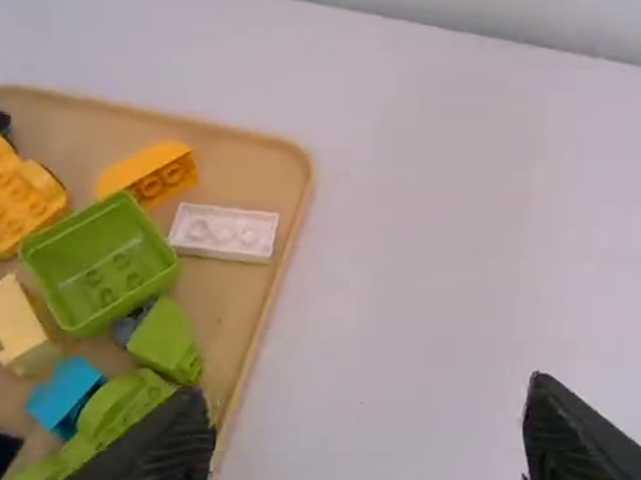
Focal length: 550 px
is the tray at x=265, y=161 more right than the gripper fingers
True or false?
False.

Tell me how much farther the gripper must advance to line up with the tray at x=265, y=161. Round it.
29 cm.

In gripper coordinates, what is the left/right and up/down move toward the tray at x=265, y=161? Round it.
7 cm to the left and 7 cm down.

